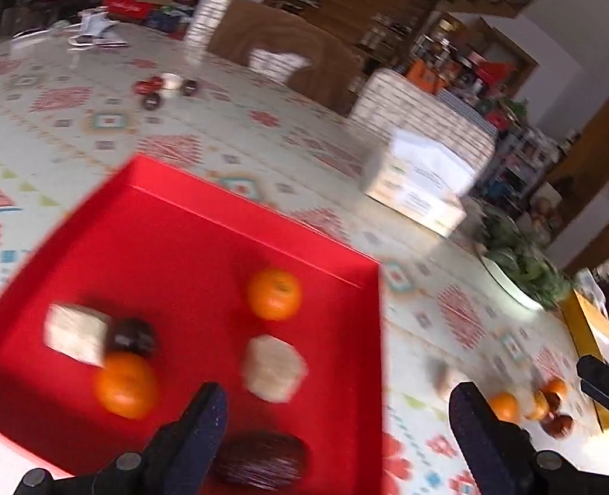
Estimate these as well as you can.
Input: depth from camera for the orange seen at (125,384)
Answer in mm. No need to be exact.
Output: 150 mm
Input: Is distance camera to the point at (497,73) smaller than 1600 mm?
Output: Nope
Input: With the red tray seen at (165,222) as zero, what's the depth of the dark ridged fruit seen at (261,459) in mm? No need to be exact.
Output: -124 mm
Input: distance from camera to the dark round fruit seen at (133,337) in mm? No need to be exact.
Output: 175 mm
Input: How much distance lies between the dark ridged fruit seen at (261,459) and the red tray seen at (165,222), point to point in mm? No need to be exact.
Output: 197 mm
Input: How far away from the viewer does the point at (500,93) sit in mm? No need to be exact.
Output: 2688 mm
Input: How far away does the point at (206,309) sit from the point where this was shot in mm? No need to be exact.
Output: 237 mm
